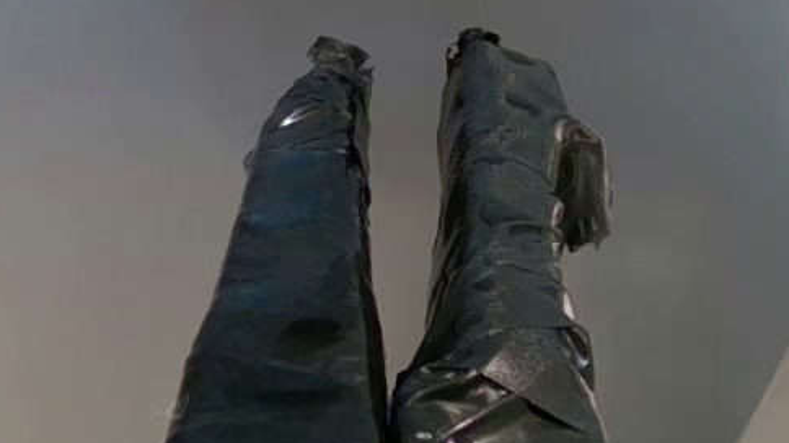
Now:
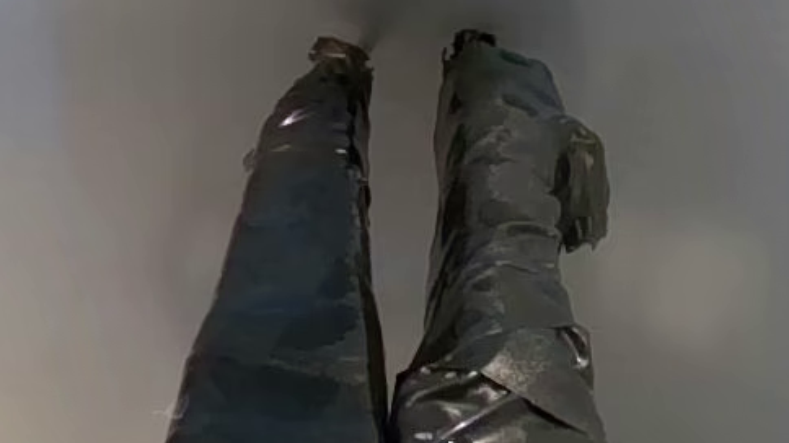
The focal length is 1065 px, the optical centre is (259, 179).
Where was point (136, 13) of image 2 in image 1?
out of view
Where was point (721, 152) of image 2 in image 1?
out of view
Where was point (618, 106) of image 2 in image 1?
out of view
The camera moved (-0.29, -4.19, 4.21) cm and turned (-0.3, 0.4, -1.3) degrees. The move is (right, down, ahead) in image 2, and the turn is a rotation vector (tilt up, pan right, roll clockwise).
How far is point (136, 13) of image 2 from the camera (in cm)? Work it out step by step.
Match in image 1: out of view, so can't triangulate
Depth by eye ≈ 13.1 cm
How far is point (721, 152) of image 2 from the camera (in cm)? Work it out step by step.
Match in image 1: out of view, so can't triangulate
Depth by eye ≈ 13.8 cm
